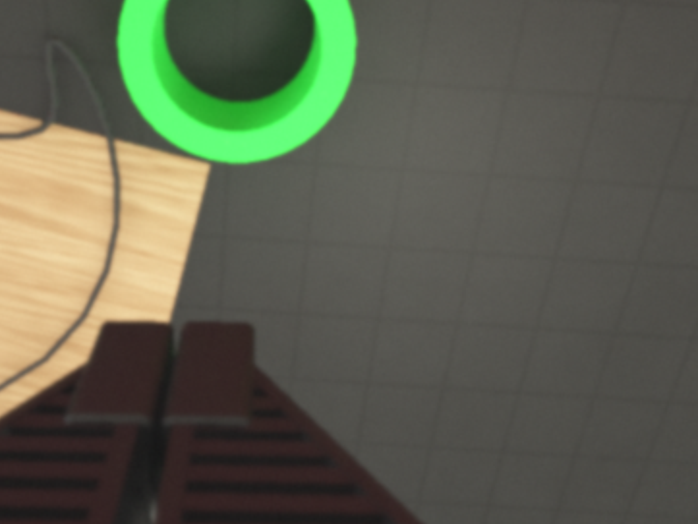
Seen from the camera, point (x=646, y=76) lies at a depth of 428 mm.
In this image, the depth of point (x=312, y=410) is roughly 507 mm.
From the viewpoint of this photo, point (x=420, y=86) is 418 mm away.
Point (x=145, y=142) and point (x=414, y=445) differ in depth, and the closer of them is point (x=145, y=142).
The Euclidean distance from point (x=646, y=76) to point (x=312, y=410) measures 267 mm.
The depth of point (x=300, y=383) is 497 mm.
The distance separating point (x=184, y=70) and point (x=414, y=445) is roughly 280 mm.
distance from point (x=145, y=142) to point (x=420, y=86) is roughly 146 mm
